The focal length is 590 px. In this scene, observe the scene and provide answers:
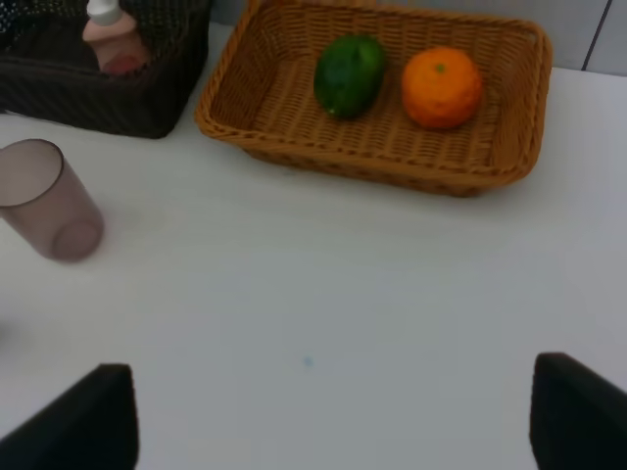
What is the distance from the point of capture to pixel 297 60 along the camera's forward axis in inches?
25.50

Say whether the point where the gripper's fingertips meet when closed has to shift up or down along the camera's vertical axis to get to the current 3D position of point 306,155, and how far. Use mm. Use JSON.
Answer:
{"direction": "up", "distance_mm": 102}

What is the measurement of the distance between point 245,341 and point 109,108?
261 millimetres

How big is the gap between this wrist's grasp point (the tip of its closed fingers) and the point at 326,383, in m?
0.347

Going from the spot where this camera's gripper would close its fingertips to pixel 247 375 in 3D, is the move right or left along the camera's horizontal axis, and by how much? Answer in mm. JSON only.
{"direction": "left", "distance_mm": 56}

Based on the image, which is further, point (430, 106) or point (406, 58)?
point (406, 58)

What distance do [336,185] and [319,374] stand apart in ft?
0.619

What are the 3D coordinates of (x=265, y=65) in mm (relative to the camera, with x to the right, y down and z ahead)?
(-50, -185, 629)

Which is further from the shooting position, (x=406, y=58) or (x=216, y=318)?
(x=406, y=58)

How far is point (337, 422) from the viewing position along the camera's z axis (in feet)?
1.441

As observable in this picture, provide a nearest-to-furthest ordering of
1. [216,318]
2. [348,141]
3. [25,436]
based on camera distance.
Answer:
[25,436] < [216,318] < [348,141]

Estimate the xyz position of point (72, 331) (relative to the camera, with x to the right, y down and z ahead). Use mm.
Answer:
(-202, 78, 502)

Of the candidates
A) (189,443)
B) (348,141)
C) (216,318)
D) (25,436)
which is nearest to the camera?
(25,436)

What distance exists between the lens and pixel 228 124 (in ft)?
1.842

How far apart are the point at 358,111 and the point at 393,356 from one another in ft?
0.793

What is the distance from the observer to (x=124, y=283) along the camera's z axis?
1.717ft

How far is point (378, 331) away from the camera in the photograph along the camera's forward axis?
47.7 centimetres

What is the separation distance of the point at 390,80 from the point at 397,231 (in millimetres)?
178

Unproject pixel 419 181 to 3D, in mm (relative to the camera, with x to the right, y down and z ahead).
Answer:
(96, -51, 525)

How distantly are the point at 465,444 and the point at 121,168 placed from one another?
1.345ft

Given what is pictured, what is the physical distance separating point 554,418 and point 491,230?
1.413 ft

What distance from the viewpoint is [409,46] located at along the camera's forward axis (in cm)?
60.1

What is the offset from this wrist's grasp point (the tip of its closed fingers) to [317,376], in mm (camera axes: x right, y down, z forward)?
(0, 76, 341)

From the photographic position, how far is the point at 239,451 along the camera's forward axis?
0.434m

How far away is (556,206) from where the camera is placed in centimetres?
52.9

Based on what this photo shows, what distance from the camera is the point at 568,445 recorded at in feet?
0.337

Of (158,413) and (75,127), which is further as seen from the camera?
(75,127)
